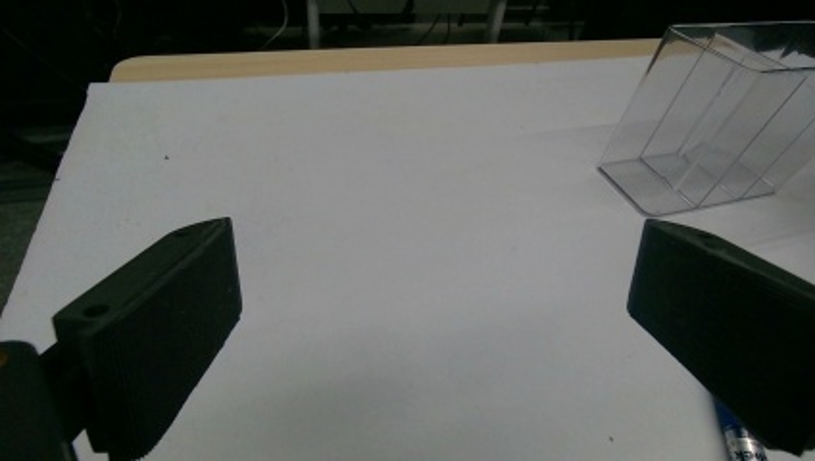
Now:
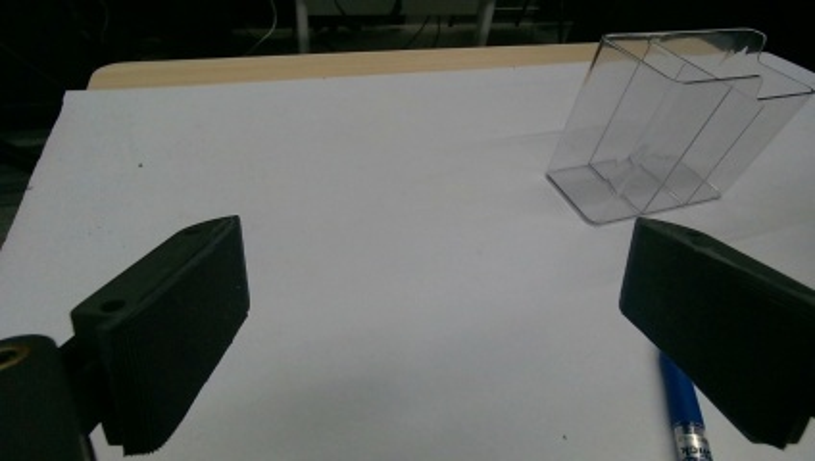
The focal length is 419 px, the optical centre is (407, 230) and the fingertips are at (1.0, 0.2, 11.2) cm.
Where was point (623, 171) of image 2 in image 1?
[678, 166]
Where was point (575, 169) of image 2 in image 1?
[626, 163]
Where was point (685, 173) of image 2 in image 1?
[740, 169]
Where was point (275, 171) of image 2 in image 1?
[301, 165]
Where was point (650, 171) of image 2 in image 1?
[703, 167]
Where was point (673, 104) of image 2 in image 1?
[735, 98]
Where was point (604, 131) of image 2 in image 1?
[657, 125]
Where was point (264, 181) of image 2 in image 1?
[289, 174]
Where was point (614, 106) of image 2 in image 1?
[669, 99]
